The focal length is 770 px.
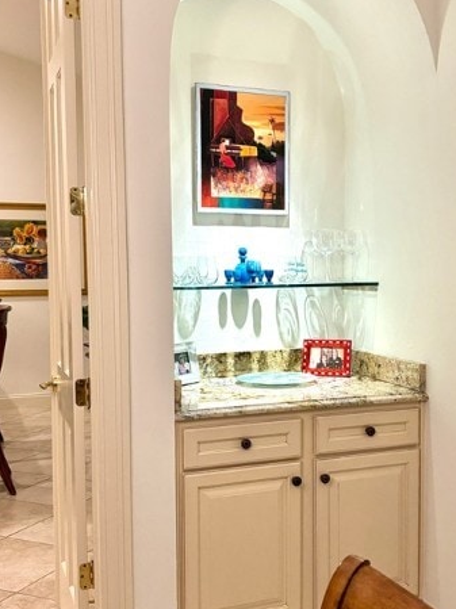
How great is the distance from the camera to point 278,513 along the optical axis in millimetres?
2567

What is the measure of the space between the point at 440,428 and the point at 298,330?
32.1 inches

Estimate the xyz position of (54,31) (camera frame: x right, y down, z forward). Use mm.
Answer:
(-570, -900, 2594)

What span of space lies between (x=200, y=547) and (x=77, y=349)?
0.76 metres

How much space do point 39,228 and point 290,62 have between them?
14.9 feet

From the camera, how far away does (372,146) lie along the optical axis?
308cm

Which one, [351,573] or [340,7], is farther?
[340,7]

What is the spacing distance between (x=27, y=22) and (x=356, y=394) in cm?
449

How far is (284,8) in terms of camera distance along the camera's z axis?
3205mm

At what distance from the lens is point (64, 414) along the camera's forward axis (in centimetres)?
262

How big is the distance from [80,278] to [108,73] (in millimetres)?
605

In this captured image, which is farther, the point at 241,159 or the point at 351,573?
the point at 241,159

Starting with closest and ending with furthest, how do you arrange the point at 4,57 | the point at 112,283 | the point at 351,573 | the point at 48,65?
the point at 351,573 < the point at 112,283 < the point at 48,65 < the point at 4,57

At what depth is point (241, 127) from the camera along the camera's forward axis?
313 centimetres

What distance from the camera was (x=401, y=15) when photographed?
8.95 ft

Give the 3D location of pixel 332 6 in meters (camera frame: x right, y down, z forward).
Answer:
(0.42, -1.18, 3.05)

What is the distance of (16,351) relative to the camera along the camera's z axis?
7245 mm

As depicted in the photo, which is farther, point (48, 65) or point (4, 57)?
point (4, 57)

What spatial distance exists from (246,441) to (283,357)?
733 millimetres

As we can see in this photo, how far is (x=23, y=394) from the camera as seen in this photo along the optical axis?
23.8ft

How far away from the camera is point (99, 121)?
227 cm

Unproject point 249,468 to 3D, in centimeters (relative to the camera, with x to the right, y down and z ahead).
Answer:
(7, 54, 253)

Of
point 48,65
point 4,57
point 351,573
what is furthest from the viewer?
point 4,57
